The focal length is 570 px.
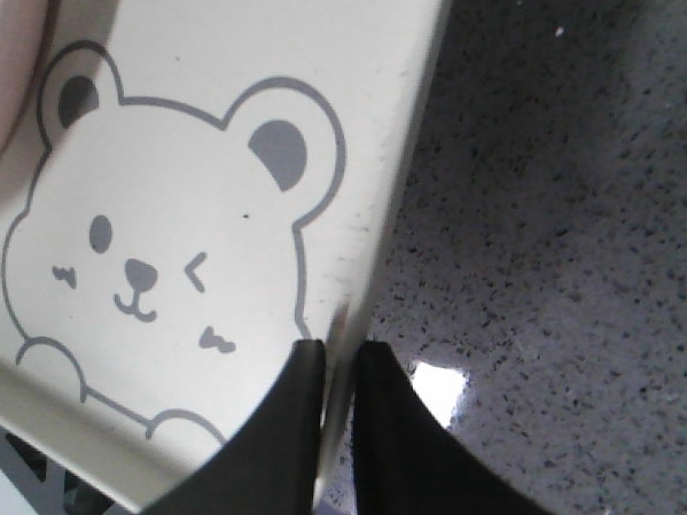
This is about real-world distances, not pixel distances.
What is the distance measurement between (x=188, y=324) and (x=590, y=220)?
0.401 feet

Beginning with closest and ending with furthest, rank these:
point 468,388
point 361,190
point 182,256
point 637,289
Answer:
1. point 361,190
2. point 182,256
3. point 637,289
4. point 468,388

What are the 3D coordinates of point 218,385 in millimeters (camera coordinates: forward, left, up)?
(146, 32, -33)

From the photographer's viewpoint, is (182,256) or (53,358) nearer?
(182,256)

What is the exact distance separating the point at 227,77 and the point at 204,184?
2.7 centimetres

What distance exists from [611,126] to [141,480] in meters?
0.166

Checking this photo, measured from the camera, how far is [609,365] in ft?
0.568

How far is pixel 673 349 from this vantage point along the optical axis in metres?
0.165

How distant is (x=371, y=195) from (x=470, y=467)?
6.8cm

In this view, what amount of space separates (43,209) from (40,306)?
0.029 m

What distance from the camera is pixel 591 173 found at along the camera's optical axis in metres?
0.175

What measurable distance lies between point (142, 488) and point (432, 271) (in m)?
0.111

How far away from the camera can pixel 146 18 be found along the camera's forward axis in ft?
0.482

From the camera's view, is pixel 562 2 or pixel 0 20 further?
pixel 562 2

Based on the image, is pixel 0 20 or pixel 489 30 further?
pixel 489 30

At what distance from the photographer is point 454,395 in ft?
0.642

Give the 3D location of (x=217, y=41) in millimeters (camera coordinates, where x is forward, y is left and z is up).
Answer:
(138, 31, 53)

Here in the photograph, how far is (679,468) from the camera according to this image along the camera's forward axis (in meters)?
0.165

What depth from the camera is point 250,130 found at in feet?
0.449

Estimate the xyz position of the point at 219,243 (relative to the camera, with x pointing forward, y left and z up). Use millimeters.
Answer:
(143, 31, 3)

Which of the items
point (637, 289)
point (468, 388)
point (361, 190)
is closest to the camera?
point (361, 190)

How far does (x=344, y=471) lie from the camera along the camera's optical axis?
0.220 metres

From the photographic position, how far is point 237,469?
2.82 inches
